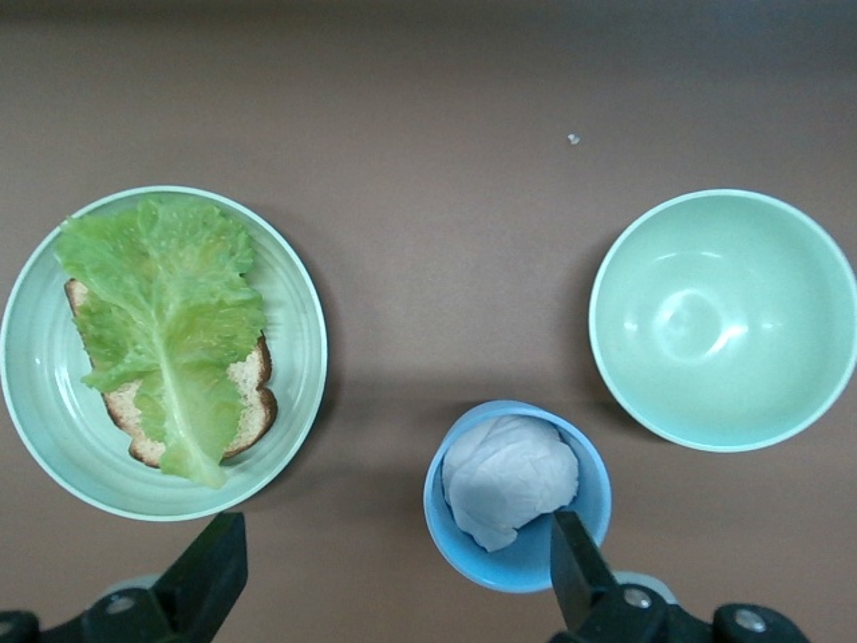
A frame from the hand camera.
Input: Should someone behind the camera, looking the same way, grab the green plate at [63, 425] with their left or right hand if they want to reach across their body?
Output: right
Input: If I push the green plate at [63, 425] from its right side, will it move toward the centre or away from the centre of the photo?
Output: away from the centre
